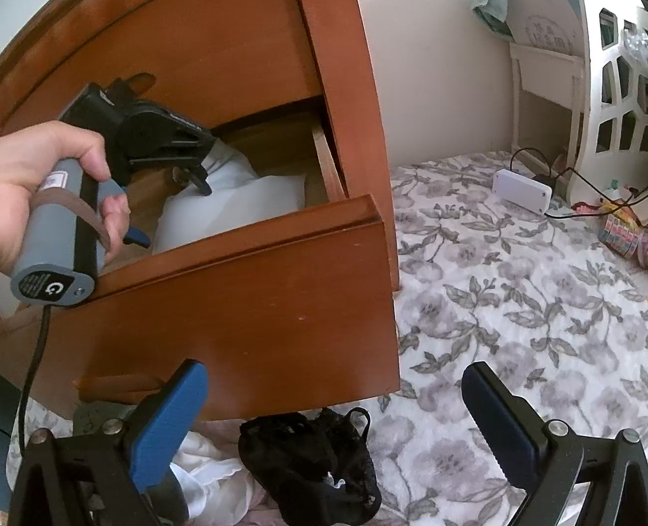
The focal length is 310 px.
Q1. Point to any drawer, then give the depth in centimeters.
A1. [253, 310], 12.0 cm

Q2. Is a floral bedsheet in the frame? Return a boolean.
A2. true

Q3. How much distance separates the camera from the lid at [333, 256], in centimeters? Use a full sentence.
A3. I don't see the lid anywhere in the frame.

Q4. Out of pixel [311, 119] and pixel [412, 427], which one is the farther away? Use a full sentence.
A4. Of the pair pixel [311, 119] and pixel [412, 427], the one farther out is pixel [311, 119].

